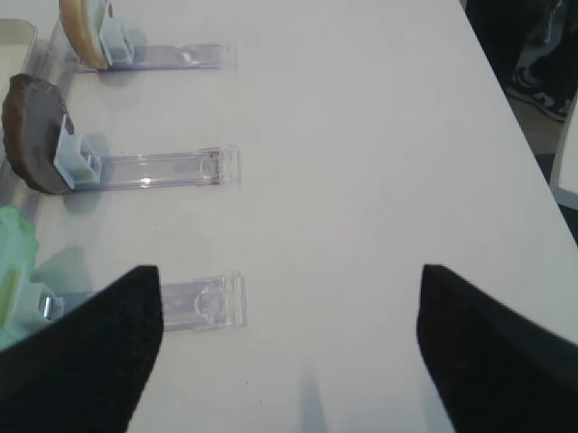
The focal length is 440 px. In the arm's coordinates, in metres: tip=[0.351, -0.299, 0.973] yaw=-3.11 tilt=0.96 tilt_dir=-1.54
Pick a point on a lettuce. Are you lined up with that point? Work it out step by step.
Lettuce: at (13, 271)
Spot straight below the gripper: (287, 408)
Offset right in the picture ~ -0.176 m
Offset up in the picture ~ 0.073 m
Picture right, in the arm's axes = (cos(yaw), sin(yaw)) = (cos(-3.11), sin(-3.11)) = (-1.000, -0.032)
Picture up, in the arm's axes = (-sin(yaw), cos(yaw)) = (0.032, -1.000)
Move = offset right * picture right + offset up * picture up = -0.176 * (-1.000, -0.032) + 0.073 * (0.032, -1.000) = (0.178, -0.067) m
New position = tip + move = (0.351, -0.299) + (0.178, -0.067) = (0.529, -0.366) m
Distance to move = sqrt(0.178**2 + (-0.067)**2) = 0.190 m
Lined up (within 0.02 m)? 0.190 >= 0.02, so no
